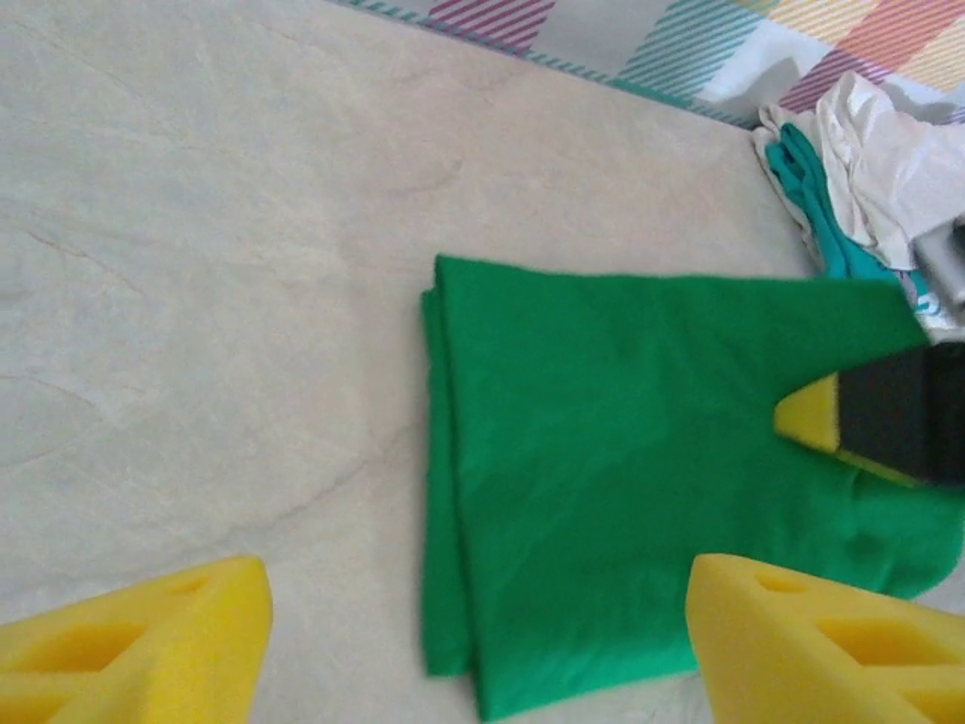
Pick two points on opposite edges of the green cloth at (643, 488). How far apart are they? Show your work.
Physical span ≈ 22.9 cm
Edge pixels: (428, 488), (906, 488)
Span in pixels = 906 - 428 = 478 px
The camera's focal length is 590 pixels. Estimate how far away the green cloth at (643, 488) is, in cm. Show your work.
Distance = focal length × physical span / span in pixels = 590 × 22.9 / 478 = 28.3 cm
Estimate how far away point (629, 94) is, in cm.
49.4
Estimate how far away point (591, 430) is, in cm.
30.0
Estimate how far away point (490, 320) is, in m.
0.305
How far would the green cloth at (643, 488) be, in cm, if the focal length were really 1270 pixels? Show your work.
Distance = focal length × physical span / span in pixels = 1270 × 22.9 / 478 = 60.8 cm
